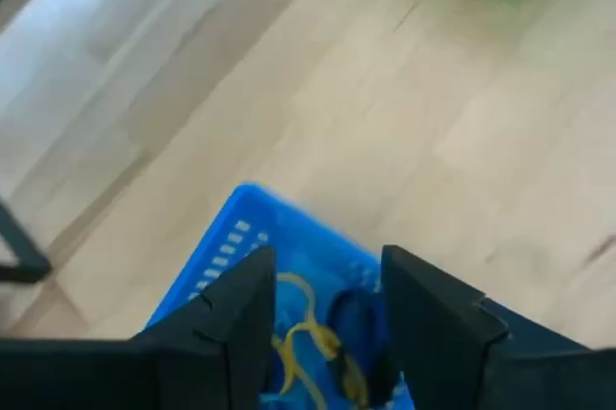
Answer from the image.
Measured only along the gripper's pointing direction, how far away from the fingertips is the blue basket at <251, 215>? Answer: About 0.087 m along the axis.
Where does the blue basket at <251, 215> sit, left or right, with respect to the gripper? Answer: Left, that's it.
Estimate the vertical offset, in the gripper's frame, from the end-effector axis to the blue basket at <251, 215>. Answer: It's 0.022 m down.
